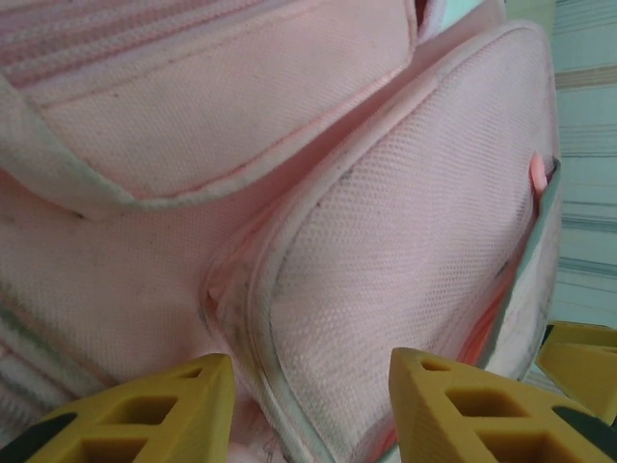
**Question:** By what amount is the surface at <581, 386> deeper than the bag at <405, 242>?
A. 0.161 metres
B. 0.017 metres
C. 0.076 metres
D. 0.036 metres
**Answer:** C

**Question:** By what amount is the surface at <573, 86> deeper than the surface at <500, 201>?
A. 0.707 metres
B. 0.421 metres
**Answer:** B

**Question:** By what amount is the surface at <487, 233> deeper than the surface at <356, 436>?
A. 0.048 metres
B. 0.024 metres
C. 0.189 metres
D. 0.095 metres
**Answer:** A

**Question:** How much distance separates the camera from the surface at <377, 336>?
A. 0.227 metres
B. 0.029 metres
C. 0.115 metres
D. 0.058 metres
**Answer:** C

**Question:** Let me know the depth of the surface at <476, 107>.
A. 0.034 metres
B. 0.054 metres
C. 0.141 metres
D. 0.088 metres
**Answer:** C

